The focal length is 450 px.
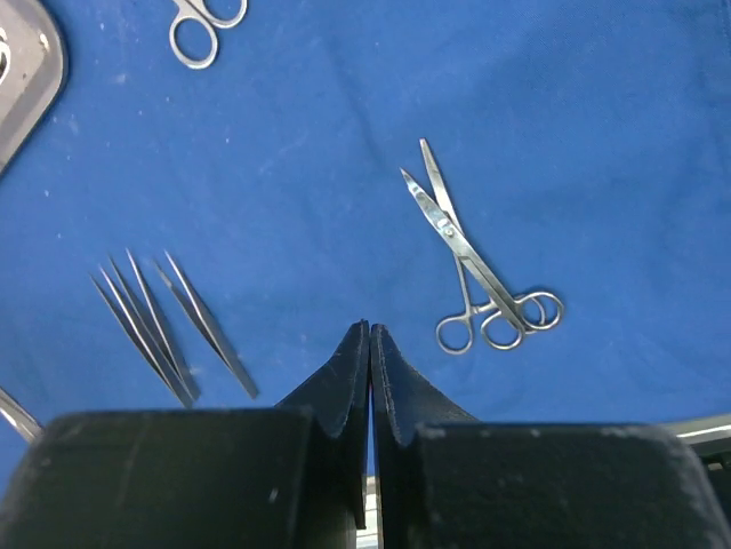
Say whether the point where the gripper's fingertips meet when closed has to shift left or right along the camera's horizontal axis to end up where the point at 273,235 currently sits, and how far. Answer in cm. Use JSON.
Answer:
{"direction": "left", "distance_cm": 6.3}

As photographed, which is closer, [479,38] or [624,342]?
[479,38]

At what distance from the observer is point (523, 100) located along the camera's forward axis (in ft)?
0.77

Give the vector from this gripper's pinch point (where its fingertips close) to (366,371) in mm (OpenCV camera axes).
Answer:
(-1, 2, -47)

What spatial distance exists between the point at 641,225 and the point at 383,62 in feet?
0.55

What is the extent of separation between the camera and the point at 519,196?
0.832 feet

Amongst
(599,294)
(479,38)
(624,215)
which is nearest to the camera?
(479,38)

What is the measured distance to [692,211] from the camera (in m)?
0.24

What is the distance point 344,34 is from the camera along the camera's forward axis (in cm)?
23.5

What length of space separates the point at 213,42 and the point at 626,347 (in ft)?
0.99

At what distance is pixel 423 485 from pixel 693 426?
0.35 m

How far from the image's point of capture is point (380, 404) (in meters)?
0.08

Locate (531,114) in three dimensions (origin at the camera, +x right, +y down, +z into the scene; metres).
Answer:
(0.083, -0.088, 0.236)

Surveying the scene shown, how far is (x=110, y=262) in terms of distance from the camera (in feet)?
1.03

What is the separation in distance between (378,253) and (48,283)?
0.25 meters

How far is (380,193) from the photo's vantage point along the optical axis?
0.27 m

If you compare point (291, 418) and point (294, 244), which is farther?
point (294, 244)

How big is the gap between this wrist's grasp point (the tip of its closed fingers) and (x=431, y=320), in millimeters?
150

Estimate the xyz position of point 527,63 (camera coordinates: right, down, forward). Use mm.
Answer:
(77, -111, 226)

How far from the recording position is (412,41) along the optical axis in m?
0.23

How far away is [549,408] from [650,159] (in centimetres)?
17.1

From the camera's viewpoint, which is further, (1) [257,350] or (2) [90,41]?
(1) [257,350]

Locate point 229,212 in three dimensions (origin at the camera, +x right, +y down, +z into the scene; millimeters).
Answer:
(-92, -44, 284)

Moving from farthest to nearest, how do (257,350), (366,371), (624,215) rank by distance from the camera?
(257,350) > (624,215) > (366,371)

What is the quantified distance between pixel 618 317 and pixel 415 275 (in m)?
0.13

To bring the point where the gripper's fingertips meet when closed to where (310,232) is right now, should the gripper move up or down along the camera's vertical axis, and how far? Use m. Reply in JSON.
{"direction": "up", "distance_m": 0.048}

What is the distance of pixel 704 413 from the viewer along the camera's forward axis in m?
0.28
